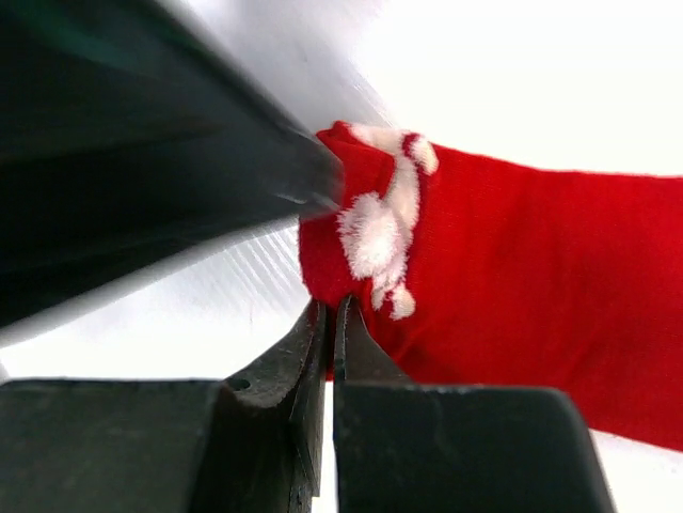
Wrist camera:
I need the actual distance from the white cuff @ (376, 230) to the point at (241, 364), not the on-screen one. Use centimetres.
Around 8.9 centimetres, point to point.

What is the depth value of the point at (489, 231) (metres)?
Maybe 0.135 metres.

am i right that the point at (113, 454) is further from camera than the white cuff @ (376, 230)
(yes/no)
No.

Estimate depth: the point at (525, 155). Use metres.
Somewhere near 0.133 metres.

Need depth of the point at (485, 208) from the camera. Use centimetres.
13.4 centimetres, roughly.

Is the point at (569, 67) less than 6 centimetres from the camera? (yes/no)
No.

